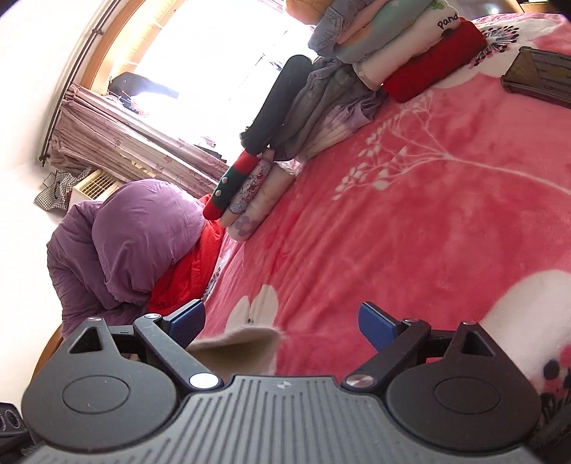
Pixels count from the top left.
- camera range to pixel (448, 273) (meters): 0.164
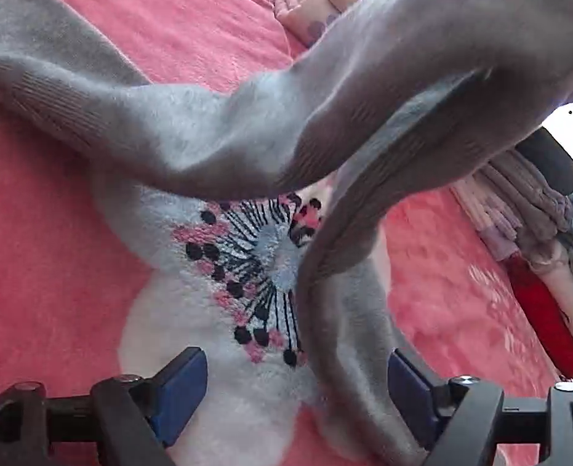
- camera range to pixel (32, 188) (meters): 0.142
